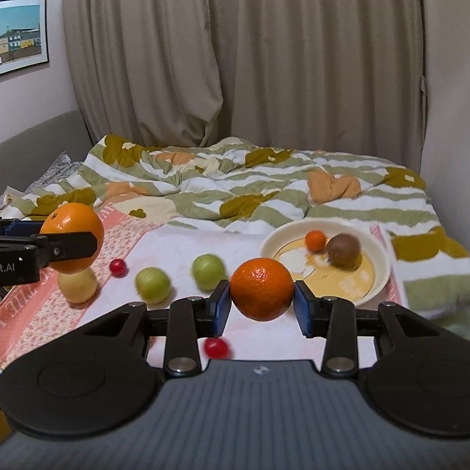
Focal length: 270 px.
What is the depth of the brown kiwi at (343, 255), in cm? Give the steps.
Actual size ≈ 5.4 cm
Endpoints: (343, 233), (343, 268)
Apparent size = 268 - 233 = 35 px
Distance from the camera = focal length · actual size / apparent size = 270 · 5.4 / 35 = 41.7 cm
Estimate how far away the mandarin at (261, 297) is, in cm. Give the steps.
Actual size ≈ 3.2 cm
Endpoints: (261, 257), (261, 321)
Apparent size = 321 - 257 = 64 px
Distance from the camera = focal length · actual size / apparent size = 270 · 3.2 / 64 = 13.5 cm
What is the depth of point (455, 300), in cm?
46.7
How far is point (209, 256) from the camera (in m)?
0.39
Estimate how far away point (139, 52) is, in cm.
121.0
